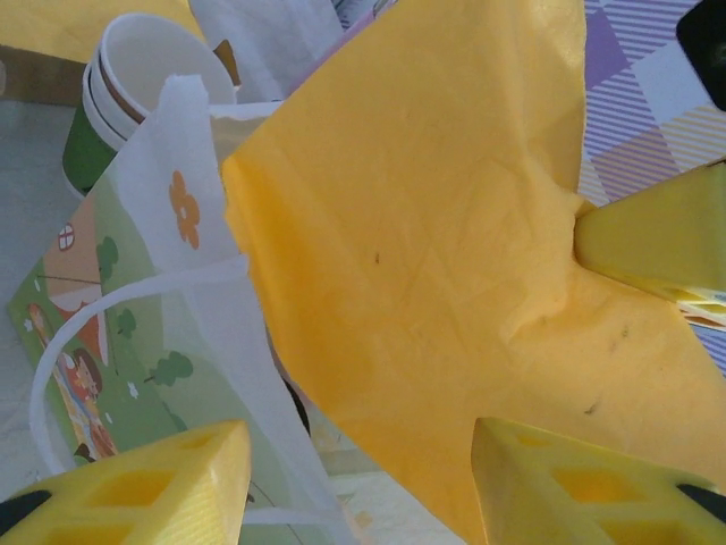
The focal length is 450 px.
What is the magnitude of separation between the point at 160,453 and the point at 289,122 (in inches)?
4.13

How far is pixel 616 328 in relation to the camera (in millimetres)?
130

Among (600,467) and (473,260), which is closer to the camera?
(600,467)

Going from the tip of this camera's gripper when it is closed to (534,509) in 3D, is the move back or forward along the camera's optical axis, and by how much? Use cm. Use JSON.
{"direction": "back", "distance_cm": 3.0}

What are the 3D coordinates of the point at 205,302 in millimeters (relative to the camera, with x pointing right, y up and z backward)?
(-51, -10, -150)

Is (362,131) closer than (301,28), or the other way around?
(362,131)

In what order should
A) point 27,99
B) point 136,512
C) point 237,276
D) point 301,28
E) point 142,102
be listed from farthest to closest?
point 301,28
point 27,99
point 142,102
point 237,276
point 136,512

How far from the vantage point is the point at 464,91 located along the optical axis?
0.412 ft

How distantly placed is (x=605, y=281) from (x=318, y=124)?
9.9 cm

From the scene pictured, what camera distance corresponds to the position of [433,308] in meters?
0.131

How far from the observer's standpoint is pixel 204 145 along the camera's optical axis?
131mm

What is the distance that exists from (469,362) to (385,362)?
0.026 meters

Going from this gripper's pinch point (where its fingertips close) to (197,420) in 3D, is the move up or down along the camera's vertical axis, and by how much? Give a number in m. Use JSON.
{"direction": "down", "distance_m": 0.027}

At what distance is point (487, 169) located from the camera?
4.94 inches

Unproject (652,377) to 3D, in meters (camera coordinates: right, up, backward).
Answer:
(0.086, -0.030, -0.128)

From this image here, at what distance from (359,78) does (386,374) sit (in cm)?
9.1

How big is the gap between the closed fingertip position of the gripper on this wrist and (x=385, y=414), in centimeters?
5.1

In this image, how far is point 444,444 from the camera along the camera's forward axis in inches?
5.32

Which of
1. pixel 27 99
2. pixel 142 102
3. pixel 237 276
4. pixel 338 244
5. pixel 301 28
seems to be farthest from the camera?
pixel 301 28

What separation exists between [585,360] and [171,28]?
31.5 centimetres

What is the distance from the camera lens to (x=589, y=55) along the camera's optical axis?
24.15 inches

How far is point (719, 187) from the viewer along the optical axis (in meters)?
0.110

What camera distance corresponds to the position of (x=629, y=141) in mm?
604

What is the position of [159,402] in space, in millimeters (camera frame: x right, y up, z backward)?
(-89, -58, -199)

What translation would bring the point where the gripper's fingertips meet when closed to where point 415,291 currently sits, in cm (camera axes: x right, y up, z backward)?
(1.7, 3.0, -3.9)

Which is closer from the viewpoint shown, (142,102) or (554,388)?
(554,388)

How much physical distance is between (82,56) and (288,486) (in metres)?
0.386
